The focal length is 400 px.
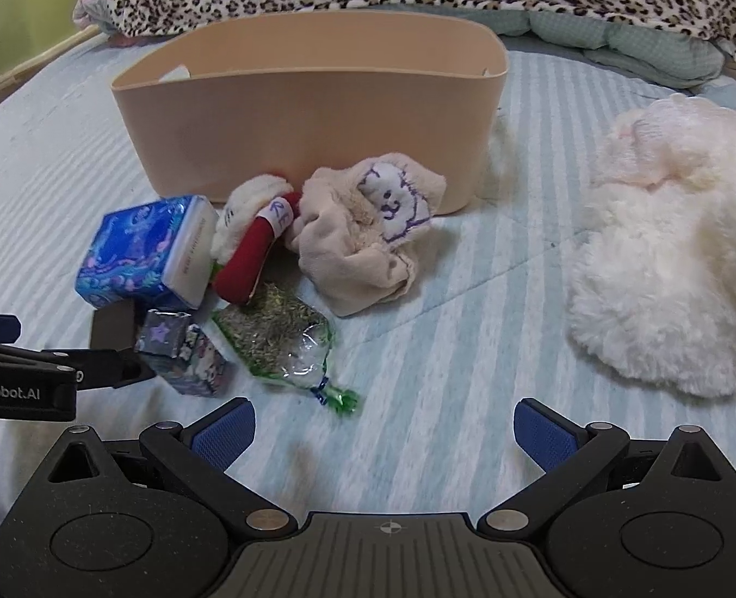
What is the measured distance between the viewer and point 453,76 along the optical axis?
0.202m

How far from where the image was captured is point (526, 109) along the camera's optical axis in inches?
16.03

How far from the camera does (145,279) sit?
0.683ft

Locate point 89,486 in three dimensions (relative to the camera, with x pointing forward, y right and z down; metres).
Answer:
(0.056, -0.052, 0.034)

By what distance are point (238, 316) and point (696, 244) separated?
9.78 inches

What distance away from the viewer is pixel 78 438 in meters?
0.073

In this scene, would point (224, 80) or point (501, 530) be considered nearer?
point (501, 530)

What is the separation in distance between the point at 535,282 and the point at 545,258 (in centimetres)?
2.6

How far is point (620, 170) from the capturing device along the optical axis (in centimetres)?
22.1

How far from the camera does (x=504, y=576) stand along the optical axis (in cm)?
4.3

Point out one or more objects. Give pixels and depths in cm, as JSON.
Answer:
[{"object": "tan bin", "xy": [311, 111], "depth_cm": 22.6}]

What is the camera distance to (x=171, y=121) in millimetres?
240

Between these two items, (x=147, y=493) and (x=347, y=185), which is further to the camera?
(x=347, y=185)

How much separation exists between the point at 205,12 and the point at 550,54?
669 millimetres

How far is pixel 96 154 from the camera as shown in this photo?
0.382m

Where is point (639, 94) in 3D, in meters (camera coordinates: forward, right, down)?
(0.464, 0.411, -0.320)

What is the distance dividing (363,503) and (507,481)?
0.070 m

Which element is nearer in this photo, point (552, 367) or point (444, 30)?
point (552, 367)
